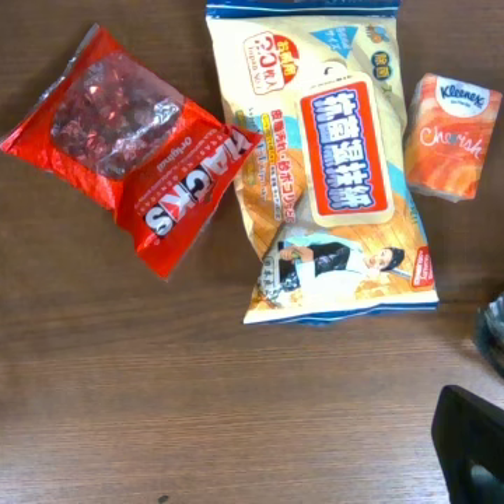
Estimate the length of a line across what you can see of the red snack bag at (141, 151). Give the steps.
Actual size ≈ 13.7 cm
Edge pixels: (55, 83), (214, 210)
Size in the image = √((214 − 55)² + (210 − 83)²) = 203 px
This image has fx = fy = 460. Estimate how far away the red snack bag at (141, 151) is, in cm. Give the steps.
Depth = focal length × actual size / size in the image = 460 × 13.7 / 203 = 31.0 cm
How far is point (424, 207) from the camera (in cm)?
32.9
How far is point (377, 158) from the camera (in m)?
0.286
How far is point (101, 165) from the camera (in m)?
0.304
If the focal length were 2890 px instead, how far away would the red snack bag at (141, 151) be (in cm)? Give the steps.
Depth = focal length × actual size / size in the image = 2890 × 13.7 / 203 = 195.0 cm
